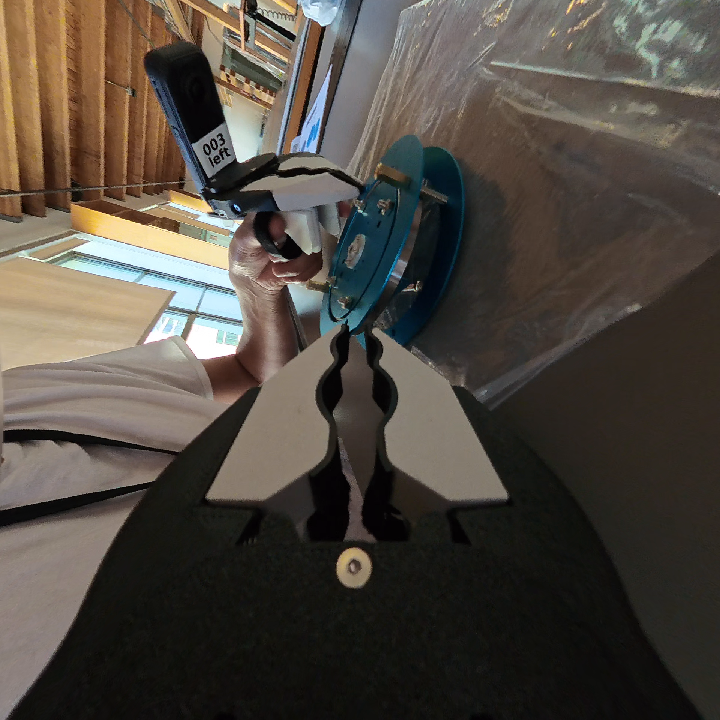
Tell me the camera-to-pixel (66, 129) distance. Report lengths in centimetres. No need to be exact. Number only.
387

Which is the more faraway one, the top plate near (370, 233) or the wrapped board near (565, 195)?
top plate

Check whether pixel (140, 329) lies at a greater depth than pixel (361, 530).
Yep

